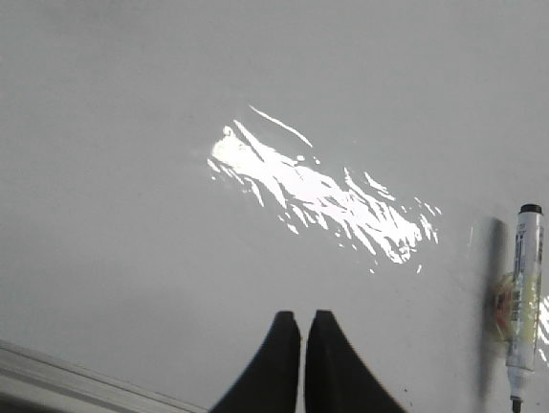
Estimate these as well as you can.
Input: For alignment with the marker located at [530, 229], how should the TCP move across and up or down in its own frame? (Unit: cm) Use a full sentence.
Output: To line the gripper up with the marker located at [530, 229] in its own frame, it should move 15 cm to the right and 5 cm down.
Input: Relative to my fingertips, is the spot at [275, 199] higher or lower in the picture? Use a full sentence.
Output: The spot at [275, 199] is higher in the picture.
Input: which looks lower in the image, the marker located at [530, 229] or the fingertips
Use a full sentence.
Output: The fingertips are lower in the image.
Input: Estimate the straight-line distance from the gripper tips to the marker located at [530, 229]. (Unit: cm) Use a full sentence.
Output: Distance from the claw tips to the marker located at [530, 229] is estimated at 24 cm.
